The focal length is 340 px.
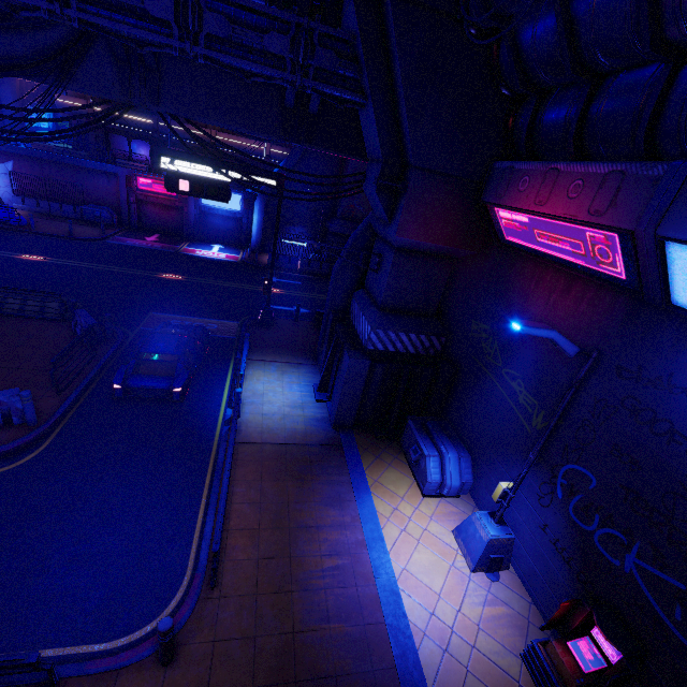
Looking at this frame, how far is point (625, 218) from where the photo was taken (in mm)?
5582

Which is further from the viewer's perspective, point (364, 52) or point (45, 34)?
point (45, 34)

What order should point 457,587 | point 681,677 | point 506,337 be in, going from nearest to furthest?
point 681,677, point 457,587, point 506,337

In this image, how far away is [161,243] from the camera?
92.8ft

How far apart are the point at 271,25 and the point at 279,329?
39.5 ft

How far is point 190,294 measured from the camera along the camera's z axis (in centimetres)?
2003

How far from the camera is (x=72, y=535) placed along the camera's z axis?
7.32 metres

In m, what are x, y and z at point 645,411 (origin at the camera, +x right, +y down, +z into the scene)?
(5.30, 1.19, 6.02)

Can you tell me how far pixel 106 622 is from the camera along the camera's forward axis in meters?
6.16

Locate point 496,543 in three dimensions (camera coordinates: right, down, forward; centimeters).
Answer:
(358, 469, 805)

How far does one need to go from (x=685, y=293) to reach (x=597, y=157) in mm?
3380

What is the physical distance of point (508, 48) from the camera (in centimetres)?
726

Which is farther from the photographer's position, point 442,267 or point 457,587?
point 442,267

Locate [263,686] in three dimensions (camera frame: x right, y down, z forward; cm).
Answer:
(-132, 568, 569)

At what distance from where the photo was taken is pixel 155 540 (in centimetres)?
756

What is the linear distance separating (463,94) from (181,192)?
11.7 meters

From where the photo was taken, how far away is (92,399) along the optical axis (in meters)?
11.0

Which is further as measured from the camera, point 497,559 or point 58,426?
point 58,426

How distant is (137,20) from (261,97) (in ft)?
14.5

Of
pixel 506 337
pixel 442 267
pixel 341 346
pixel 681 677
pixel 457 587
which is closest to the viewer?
pixel 681 677

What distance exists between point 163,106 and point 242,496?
40.3ft

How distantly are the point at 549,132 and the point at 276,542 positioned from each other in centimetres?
1109

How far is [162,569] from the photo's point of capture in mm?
7086
